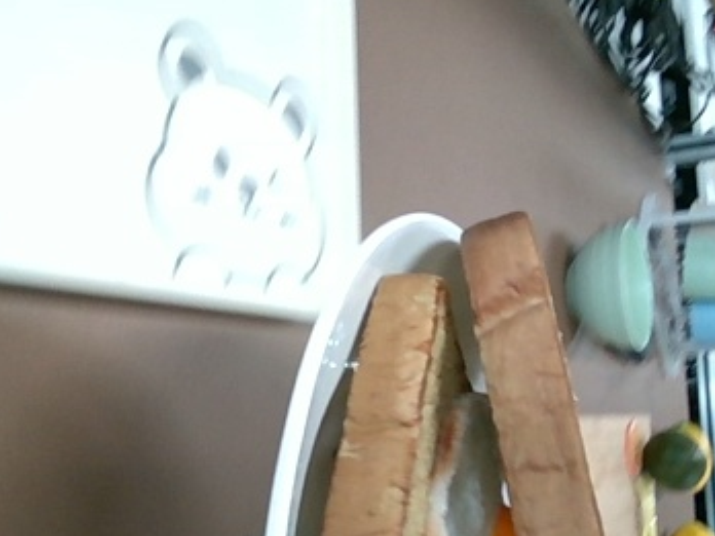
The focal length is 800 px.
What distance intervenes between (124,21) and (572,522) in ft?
0.719

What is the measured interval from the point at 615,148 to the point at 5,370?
0.877m

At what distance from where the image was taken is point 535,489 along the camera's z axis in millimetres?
173

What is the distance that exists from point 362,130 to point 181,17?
143 millimetres

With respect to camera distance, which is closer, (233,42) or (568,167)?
(233,42)

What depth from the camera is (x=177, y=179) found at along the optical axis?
292 millimetres

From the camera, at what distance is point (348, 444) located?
16.4 centimetres

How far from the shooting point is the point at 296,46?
0.373 m

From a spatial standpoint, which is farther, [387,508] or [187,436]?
[187,436]

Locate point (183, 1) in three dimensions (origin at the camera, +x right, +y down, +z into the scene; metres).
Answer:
(-0.067, -0.103, 0.307)

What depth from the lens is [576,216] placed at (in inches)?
31.04

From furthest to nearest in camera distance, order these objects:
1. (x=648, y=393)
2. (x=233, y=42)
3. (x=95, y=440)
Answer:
(x=648, y=393) → (x=233, y=42) → (x=95, y=440)

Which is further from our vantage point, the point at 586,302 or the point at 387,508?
the point at 586,302

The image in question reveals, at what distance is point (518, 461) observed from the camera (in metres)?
0.176

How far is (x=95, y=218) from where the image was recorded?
256mm

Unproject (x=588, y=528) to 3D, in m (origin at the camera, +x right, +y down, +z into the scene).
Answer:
(0.049, 0.055, 0.169)

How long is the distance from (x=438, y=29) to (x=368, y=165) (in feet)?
0.508

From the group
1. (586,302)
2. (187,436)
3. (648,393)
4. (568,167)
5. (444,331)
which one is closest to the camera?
(444,331)

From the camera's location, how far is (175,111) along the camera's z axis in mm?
296

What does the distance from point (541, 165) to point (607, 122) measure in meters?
0.290

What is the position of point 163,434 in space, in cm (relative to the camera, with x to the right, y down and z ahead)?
(-6.9, 5.9, 27.7)

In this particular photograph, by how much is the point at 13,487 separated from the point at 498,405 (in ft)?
0.462

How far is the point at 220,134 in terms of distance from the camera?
317mm
